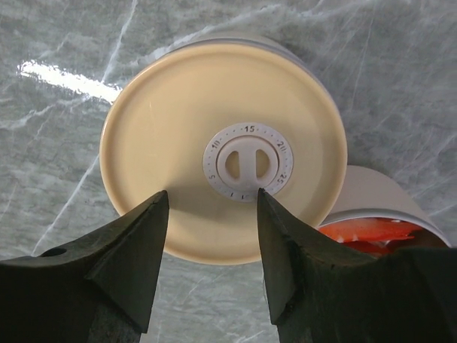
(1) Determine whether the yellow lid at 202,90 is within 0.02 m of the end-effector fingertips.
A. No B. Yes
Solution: A
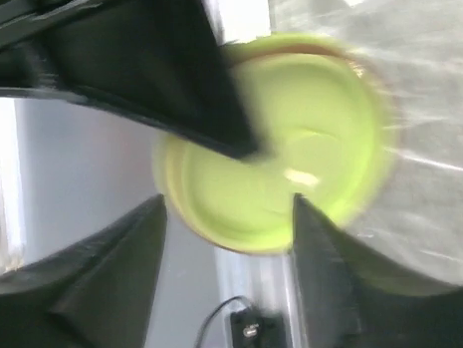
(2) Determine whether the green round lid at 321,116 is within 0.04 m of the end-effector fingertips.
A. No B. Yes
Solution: A
